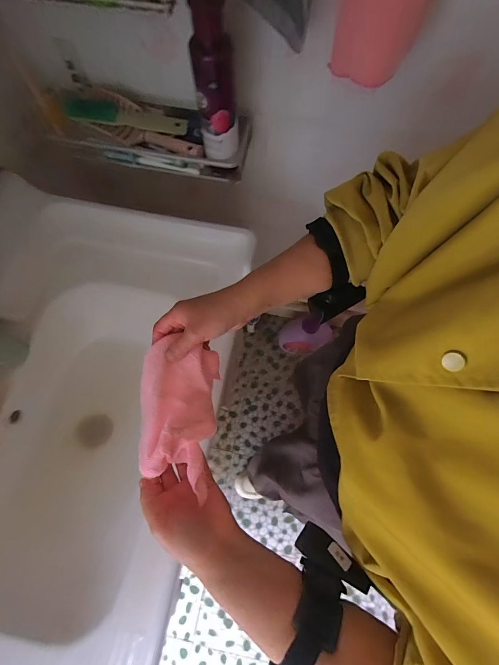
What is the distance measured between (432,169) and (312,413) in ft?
1.001

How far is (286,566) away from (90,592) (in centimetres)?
40.2

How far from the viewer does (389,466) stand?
0.691 ft

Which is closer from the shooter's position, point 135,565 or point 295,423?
point 135,565

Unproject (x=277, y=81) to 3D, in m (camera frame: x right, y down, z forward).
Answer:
(0.044, -0.389, 0.483)

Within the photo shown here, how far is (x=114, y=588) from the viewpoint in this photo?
51.2 cm

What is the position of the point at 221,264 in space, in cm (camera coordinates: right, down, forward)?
(-5.3, -13.1, 59.4)

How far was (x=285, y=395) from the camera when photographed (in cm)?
131.3

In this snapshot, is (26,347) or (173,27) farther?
(26,347)

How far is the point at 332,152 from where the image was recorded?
0.601m

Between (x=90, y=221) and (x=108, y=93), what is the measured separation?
22.2 cm

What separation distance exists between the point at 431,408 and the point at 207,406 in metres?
0.224

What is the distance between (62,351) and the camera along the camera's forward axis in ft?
2.023

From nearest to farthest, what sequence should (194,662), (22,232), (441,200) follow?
(441,200), (22,232), (194,662)

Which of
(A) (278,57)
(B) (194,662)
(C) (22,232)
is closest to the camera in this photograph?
(A) (278,57)

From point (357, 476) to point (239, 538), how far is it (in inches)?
5.81

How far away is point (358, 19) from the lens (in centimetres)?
40.9

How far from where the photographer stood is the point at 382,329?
24.8cm

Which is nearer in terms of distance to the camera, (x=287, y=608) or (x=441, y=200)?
(x=441, y=200)

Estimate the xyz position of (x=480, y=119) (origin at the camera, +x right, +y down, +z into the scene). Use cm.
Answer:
(40.7, -37.6, 54.9)

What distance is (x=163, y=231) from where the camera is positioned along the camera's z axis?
590mm

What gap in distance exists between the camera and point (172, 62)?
530 mm

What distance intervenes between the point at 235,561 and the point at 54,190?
69.9cm
